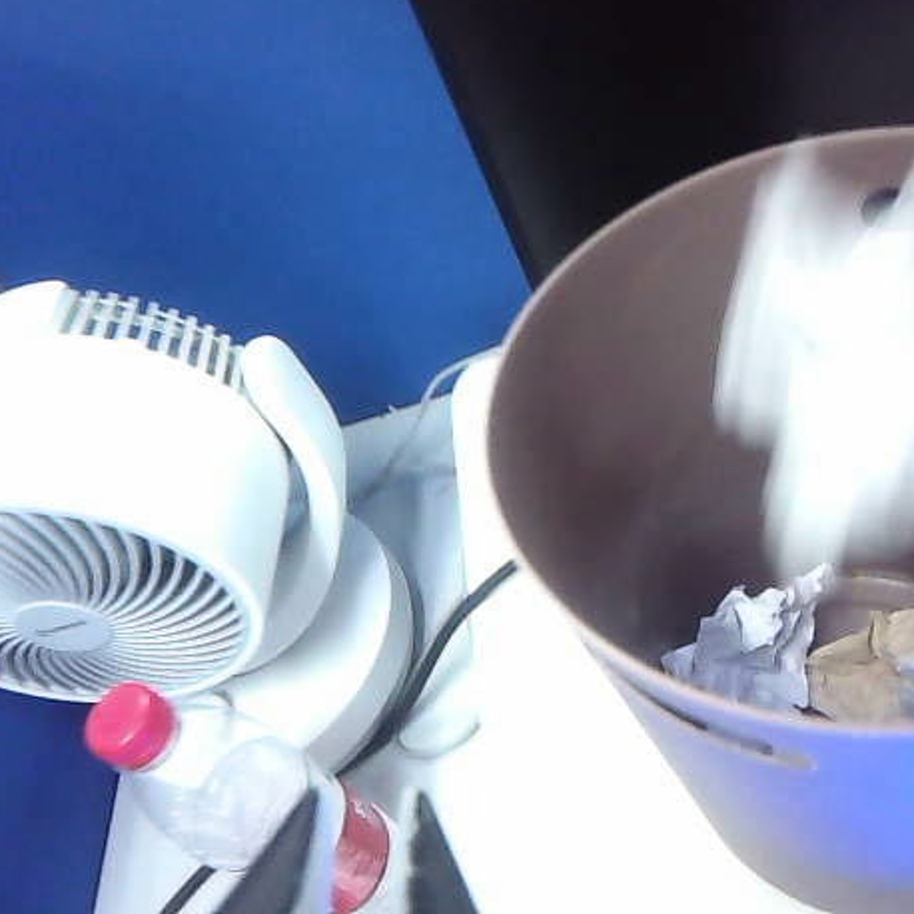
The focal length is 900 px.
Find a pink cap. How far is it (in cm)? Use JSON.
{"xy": [130, 727], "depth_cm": 36.9}
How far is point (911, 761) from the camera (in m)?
0.20
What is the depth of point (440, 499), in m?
0.69
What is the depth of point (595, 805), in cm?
45.1
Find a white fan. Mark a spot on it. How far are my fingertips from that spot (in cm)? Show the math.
Where the fingertips would meet: pixel (365, 800), depth ~ 9.5 cm
White fan: pixel (100, 517), depth ~ 40.5 cm
Ahead = object depth - fingertip depth = 40.5 - 9.5 = 31.0 cm
Right of the fingertips ~ -14.8 cm
Down from the fingertips ~ -0.2 cm
Straight-line distance = sqrt(ahead**2 + right**2 + down**2) = sqrt(31.0**2 + (-14.8)**2 + (-0.2)**2) = 34.4 cm
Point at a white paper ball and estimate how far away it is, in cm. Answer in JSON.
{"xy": [755, 645], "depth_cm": 40.1}
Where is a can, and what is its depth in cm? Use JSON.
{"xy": [597, 457], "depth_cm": 35.3}
